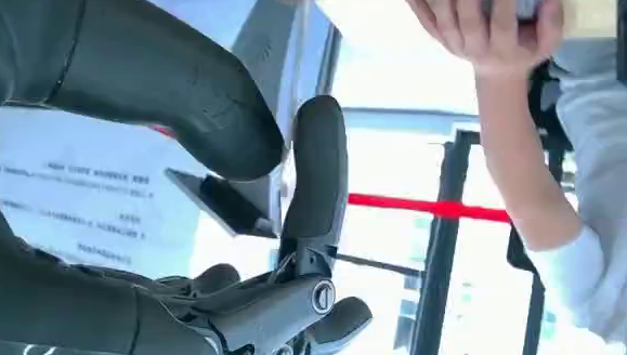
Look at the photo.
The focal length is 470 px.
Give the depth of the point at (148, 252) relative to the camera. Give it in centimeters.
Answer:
I'd say 253.9 cm.
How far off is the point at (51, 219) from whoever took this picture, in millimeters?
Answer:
Approximately 2933 mm.
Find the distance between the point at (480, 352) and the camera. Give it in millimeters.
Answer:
That's 2667 mm.
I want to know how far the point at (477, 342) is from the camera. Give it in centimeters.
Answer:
Looks like 269.2 cm.
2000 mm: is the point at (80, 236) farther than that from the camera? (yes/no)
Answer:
Yes.
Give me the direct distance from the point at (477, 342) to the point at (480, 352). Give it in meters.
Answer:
About 0.054 m.
